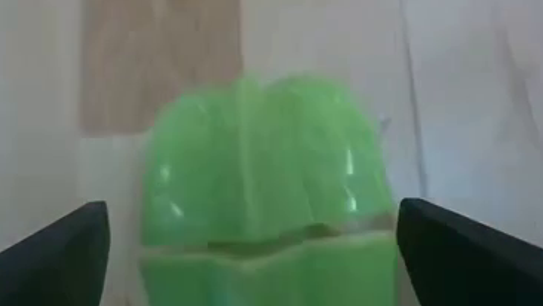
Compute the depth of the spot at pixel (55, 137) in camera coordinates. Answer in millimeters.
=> I'd estimate 126 millimeters.
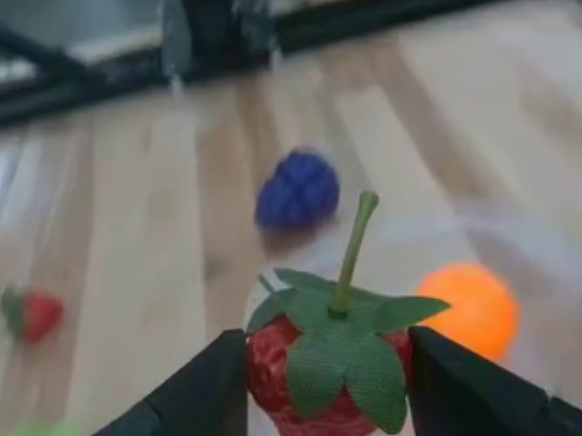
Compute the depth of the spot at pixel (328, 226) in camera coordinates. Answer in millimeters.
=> I'd estimate 391 millimeters.
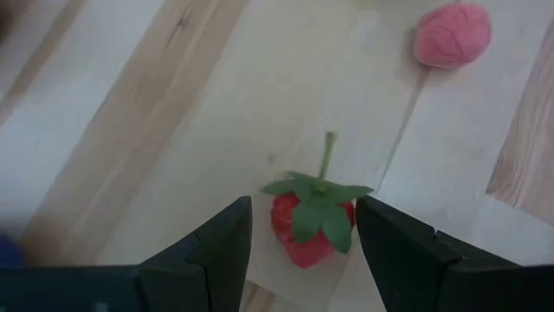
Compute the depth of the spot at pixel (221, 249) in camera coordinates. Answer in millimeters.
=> I'd estimate 67 millimeters.
